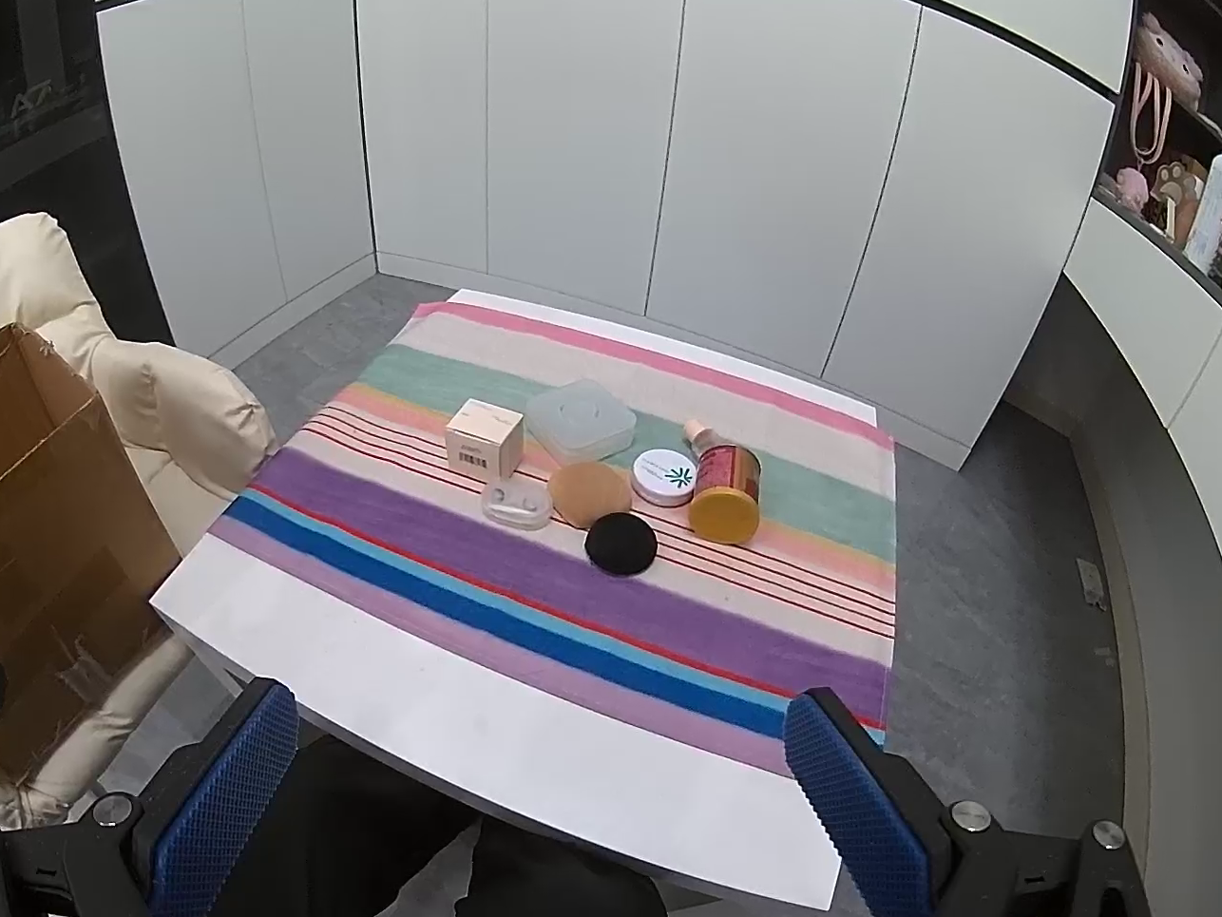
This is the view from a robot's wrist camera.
(1) To get to the yellow cap at (724, 499) in this view, which way must the small white carton at (485, 439) slide, left or right?
Solution: right
(2) camera frame: the location of the small white carton at (485, 439) relative to the white round tin at (665, 477), as left/right, up/down, forward/back distances? Give it in centimeters.
Solution: 14.9 centimeters left / 2.8 centimeters up / 2.7 centimeters back
(3) Assuming the small white carton at (485, 439) stays put, should the striped cloth at (630, 605) be carried down or up in the picture to reach it?
Solution: up
